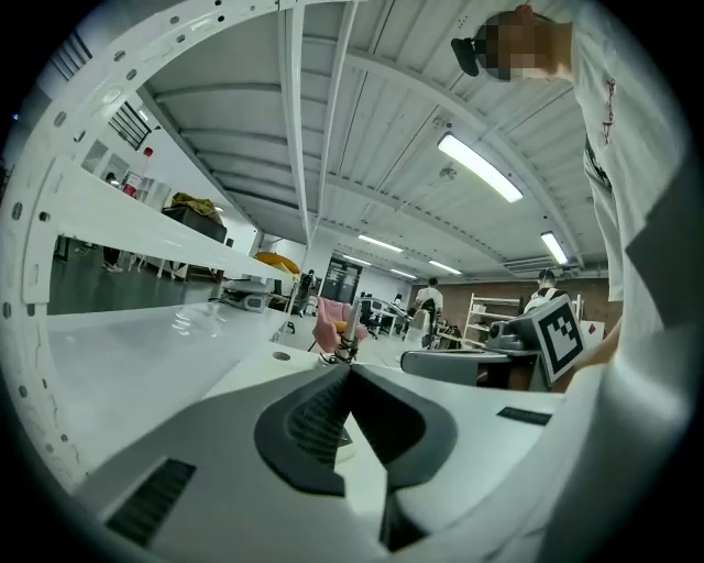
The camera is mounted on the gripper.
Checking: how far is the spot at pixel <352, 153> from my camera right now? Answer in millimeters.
1992 millimeters
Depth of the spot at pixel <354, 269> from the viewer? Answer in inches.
178.8 inches
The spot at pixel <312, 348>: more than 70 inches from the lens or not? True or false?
true
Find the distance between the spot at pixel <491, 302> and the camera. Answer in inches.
160.7 inches
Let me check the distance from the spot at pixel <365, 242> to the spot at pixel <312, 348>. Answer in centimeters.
313.9 centimeters
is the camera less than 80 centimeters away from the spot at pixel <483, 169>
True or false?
false
